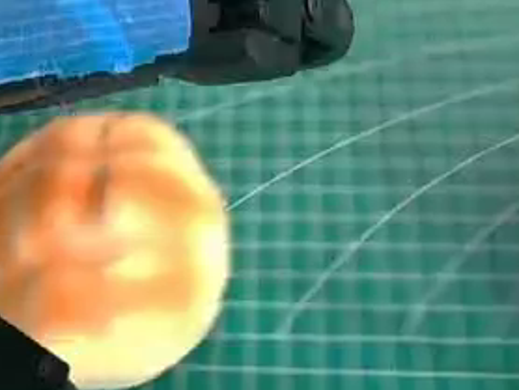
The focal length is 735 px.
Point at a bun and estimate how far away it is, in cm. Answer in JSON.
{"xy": [98, 248], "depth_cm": 18.7}
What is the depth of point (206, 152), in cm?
24.4
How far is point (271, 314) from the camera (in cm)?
21.5
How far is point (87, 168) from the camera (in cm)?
19.9
